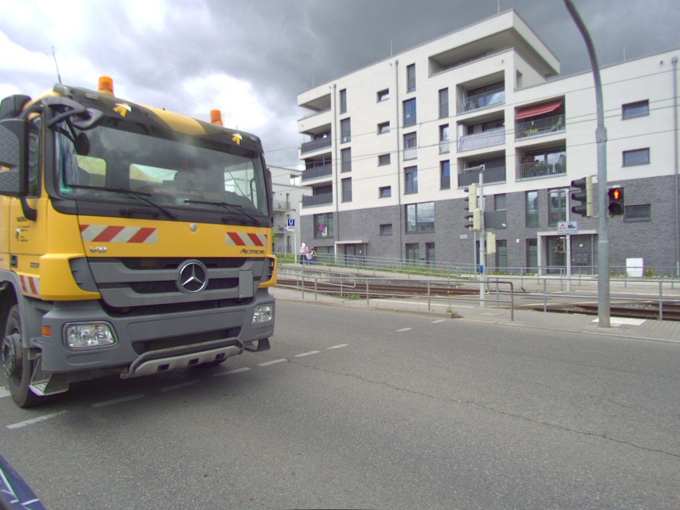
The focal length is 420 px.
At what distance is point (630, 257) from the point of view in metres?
26.6

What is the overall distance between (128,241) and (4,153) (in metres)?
1.76

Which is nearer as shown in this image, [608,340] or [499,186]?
[608,340]

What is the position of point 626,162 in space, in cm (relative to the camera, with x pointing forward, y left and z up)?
(2678, -1787, 557)

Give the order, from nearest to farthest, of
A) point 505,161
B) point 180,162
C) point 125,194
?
1. point 125,194
2. point 180,162
3. point 505,161

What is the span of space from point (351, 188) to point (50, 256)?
38332 mm

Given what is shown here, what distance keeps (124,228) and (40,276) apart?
0.78 metres

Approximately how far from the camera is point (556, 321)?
9.72m

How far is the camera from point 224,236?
4894 mm

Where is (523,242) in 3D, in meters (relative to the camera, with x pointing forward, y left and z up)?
(30.71, -13.18, 0.85)

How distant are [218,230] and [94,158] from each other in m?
2.18

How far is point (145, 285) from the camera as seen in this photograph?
4128 millimetres

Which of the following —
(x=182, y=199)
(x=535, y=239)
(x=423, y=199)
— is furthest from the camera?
(x=423, y=199)

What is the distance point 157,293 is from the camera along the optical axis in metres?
4.16

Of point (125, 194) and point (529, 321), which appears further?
point (529, 321)

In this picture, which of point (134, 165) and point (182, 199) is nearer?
point (182, 199)

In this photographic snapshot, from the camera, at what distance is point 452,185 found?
34.2 m

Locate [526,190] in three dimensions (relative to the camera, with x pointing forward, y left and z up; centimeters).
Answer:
(3056, -1332, 450)

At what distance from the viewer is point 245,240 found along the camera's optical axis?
5.06 meters

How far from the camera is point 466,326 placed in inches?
359

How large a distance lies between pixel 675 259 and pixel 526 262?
329 inches

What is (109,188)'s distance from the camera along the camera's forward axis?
552 centimetres

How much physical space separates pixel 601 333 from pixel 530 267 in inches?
957
